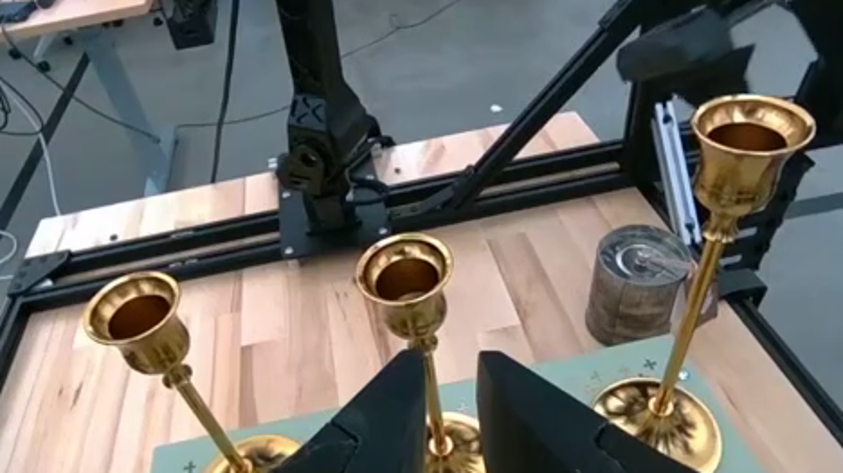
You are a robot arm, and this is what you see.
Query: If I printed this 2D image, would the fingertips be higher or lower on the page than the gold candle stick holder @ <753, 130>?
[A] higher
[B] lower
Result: B
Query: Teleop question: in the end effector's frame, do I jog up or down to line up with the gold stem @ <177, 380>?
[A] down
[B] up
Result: A
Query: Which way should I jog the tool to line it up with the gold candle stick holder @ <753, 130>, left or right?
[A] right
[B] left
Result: A
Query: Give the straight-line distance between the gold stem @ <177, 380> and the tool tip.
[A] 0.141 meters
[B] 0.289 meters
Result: A
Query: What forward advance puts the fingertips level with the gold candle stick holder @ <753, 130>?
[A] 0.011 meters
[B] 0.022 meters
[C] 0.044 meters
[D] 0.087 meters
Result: D
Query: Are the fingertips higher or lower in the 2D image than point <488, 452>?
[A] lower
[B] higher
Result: B
